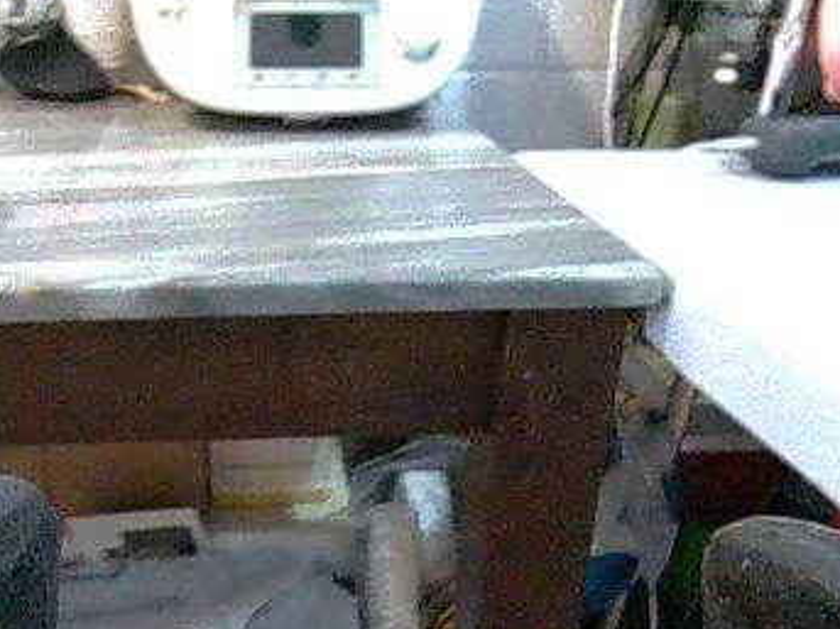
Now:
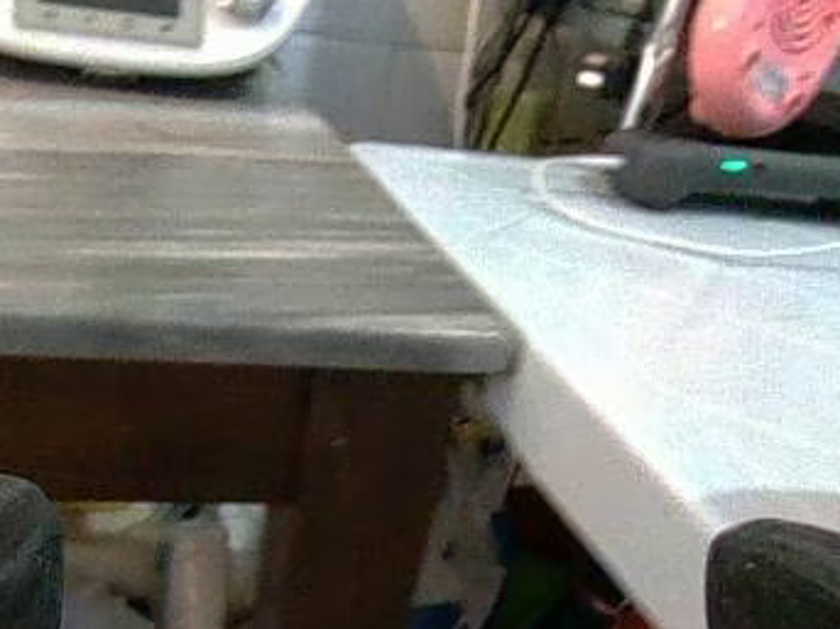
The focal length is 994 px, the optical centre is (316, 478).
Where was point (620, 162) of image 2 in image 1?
[755, 142]
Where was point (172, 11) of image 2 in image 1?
[357, 62]
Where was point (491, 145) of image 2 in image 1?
[638, 144]
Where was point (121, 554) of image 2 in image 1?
[323, 538]
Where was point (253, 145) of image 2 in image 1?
[433, 161]
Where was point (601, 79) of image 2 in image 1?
[735, 74]
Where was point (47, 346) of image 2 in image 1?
[311, 306]
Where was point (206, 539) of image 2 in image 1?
[399, 522]
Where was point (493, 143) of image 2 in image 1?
[640, 142]
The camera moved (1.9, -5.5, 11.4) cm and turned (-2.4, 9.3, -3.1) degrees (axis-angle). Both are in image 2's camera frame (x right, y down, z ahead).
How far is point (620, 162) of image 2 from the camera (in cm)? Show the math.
Match in image 1: (755, 142)
Lens distortion: small
Corrected for the turn = (755, 142) rotated by (2.4, -9.3, 3.1) degrees = (596, 135)
Parallax in y = 135 - 162 = -27 px
Pixels from centre = 135 - 478 = -343 px
Depth = (focal length * move down - pixels from centre * move ahead) / parallax = (994 * (-5.5) - (-343) * 11.4) / (-27) = (-5467 - (-3910.2)) / (-27) = -1556.8 / (-27) = 57.7 cm
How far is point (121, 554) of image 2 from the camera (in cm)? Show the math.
Match in image 1: (323, 538)
Lens distortion: small
Corrected for the turn = (323, 538) rotated by (2.4, -9.3, 3.1) degrees = (158, 493)
Parallax in y = 493 - 554 = -61 px
Pixels from centre = 493 - 478 = 15 px
Depth = (focal length * move down - pixels from centre * move ahead) / parallax = (994 * (-5.5) - 15 * 11.4) / (-61) = (-5467 - 171) / (-61) = -5638 / (-61) = 92.4 cm
